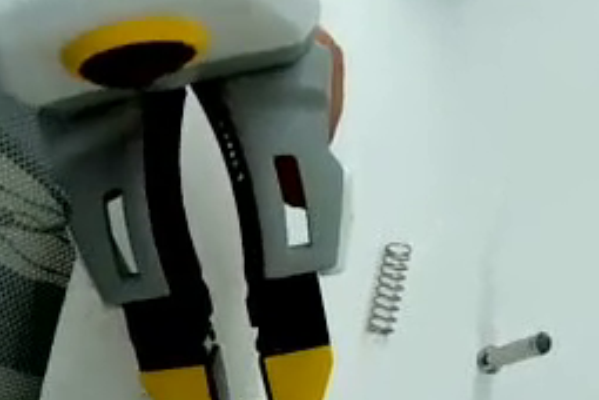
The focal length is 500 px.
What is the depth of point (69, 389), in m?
0.241
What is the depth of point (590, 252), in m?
0.281
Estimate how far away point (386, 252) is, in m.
0.276
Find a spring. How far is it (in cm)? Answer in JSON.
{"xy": [388, 292], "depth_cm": 26.7}
